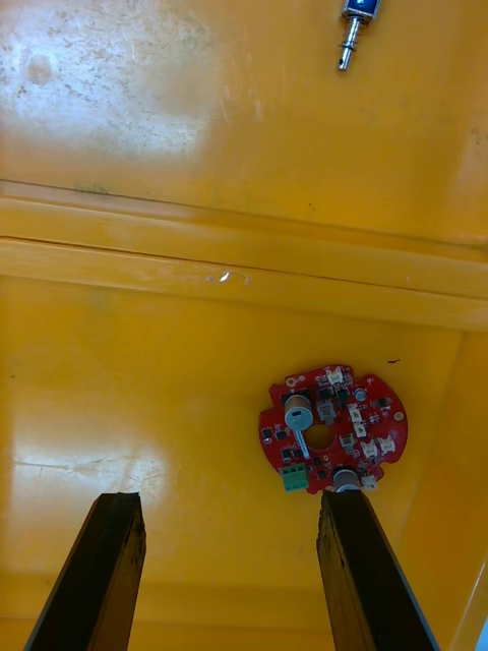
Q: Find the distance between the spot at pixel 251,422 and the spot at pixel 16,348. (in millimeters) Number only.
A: 149
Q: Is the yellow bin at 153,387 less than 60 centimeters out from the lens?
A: yes
